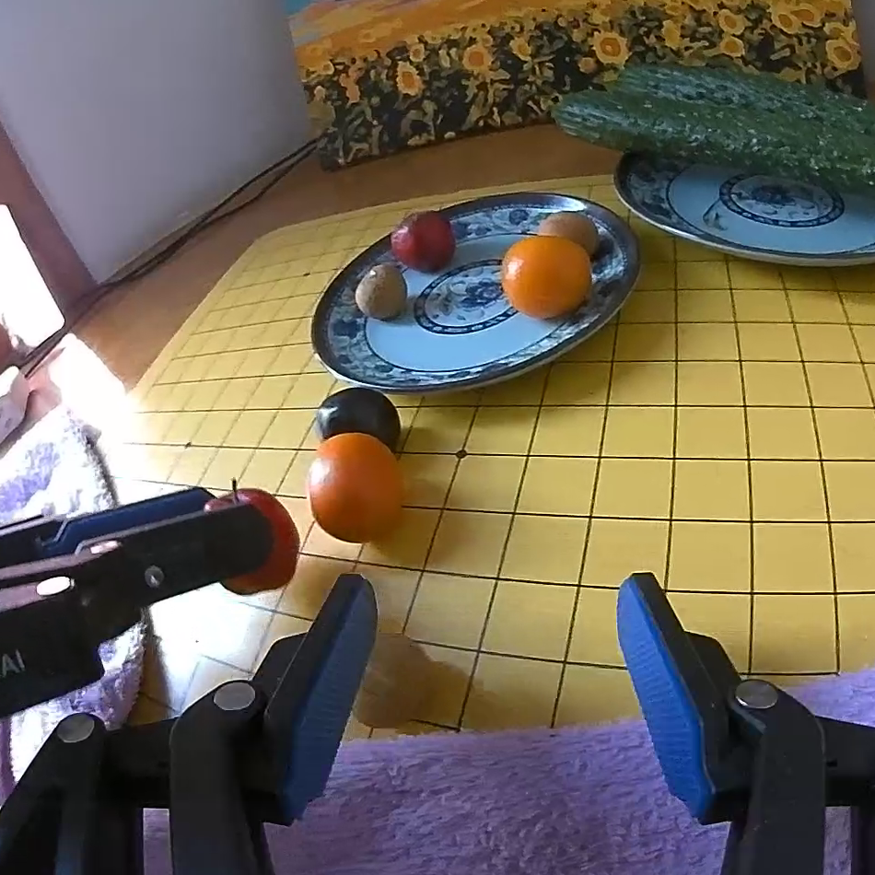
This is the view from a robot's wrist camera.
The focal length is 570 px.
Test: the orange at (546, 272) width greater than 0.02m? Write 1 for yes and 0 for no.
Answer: 1
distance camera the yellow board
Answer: 0.150m
